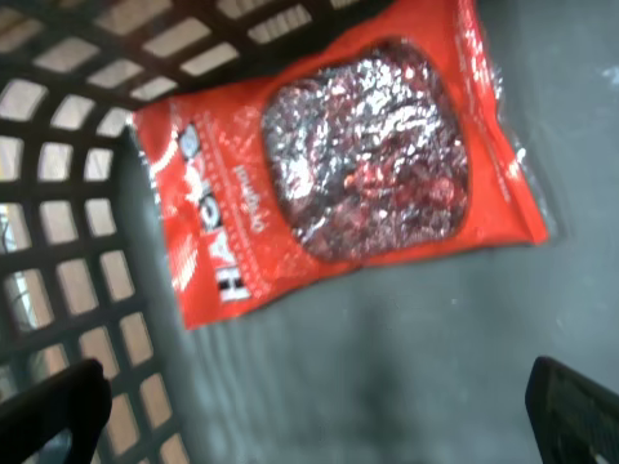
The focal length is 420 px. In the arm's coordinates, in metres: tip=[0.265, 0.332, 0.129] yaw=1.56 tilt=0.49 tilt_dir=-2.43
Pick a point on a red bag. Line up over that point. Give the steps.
Red bag: pixel (334, 166)
Where the gripper would land: (393, 285)
Gap right in the image ≈ -0.020 m
Gap up in the image ≈ 0.053 m
Image right, in the arm's axes = (cos(yaw), sin(yaw)) = (cos(1.56), sin(1.56)) = (0.011, 1.000)
Image up, in the arm's axes = (-sin(yaw), cos(yaw)) = (-1.000, 0.011)
Move = gap right × image right + gap up × image up = -0.020 × (0.011, 1.000) + 0.053 × (-1.000, 0.011) = (-0.053, -0.019) m
Goal = tip + move = (0.265, 0.332) + (-0.053, -0.019) = (0.212, 0.313) m
Length of the move = √((-0.053)² + (-0.019)²) = 0.056 m
Lined up already (within 0.02 m)? 0.056 ≥ 0.02, so no
